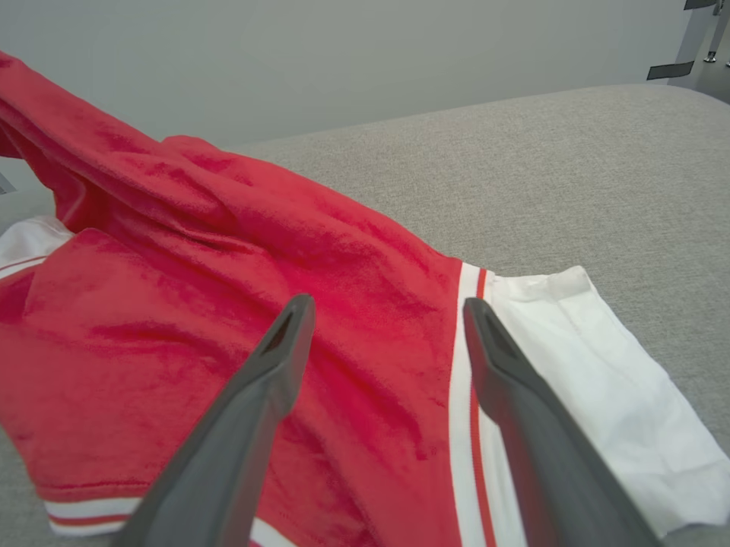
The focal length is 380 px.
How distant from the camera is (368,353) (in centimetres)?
16.5

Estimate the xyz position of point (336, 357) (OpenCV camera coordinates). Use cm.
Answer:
(-1.3, 3.8, 16.9)

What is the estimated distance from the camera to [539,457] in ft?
0.211

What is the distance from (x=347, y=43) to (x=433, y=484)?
0.558 m

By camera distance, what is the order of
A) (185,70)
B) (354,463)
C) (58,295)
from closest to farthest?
1. (354,463)
2. (58,295)
3. (185,70)

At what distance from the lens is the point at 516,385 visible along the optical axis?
0.250 ft

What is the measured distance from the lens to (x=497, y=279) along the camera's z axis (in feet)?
0.641

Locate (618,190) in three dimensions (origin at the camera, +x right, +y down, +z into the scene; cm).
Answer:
(17.0, -5.6, 24.2)

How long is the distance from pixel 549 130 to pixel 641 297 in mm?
186

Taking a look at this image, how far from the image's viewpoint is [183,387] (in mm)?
167

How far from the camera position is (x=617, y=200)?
236mm

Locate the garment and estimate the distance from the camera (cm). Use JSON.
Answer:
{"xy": [192, 267], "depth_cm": 21.1}

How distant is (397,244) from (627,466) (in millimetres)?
139

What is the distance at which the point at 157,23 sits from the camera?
1.652 feet

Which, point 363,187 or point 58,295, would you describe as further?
point 363,187

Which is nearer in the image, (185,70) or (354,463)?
(354,463)

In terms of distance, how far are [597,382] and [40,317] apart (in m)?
0.270

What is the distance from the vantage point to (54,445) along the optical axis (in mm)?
140
